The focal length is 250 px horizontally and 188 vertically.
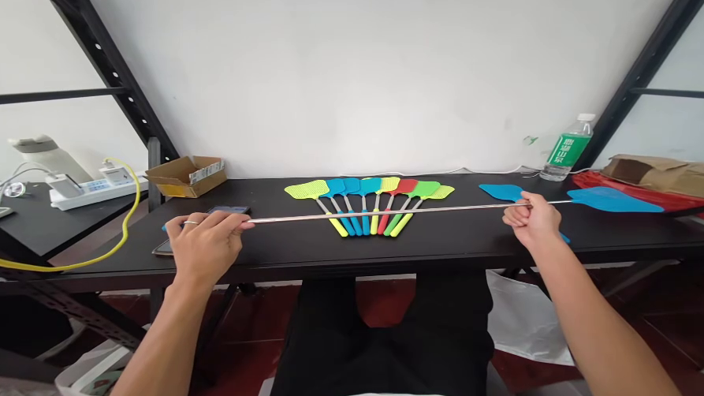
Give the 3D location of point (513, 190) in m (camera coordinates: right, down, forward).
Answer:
(0.413, -0.024, 0.599)

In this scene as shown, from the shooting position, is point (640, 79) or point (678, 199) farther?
point (640, 79)

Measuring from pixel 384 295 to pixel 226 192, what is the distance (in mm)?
740

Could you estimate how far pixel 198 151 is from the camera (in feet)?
2.313

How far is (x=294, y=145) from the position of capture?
0.670 metres

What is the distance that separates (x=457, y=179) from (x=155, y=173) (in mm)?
759

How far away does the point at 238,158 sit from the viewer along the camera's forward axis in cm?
70.7

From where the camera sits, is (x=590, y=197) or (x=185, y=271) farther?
(x=590, y=197)

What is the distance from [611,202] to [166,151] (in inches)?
37.03

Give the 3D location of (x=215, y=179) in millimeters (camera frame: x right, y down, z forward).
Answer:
(-356, -64, 704)

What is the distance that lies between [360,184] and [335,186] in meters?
0.064

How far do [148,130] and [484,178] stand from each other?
2.888 ft

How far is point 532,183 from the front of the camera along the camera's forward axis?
0.660m

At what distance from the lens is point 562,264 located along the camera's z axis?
324 millimetres

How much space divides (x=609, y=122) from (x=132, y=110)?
1155 mm

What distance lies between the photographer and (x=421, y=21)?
51.3 cm

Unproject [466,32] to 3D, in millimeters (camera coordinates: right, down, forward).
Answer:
(252, -479, 518)

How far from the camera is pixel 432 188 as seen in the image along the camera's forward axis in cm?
61.3

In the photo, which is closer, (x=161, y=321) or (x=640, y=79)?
(x=161, y=321)

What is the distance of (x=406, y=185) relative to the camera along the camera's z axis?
632 mm

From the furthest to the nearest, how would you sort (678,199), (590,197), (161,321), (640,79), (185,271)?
(640,79)
(678,199)
(590,197)
(185,271)
(161,321)

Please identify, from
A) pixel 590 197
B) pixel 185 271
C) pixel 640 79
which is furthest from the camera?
pixel 640 79

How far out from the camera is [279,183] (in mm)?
707
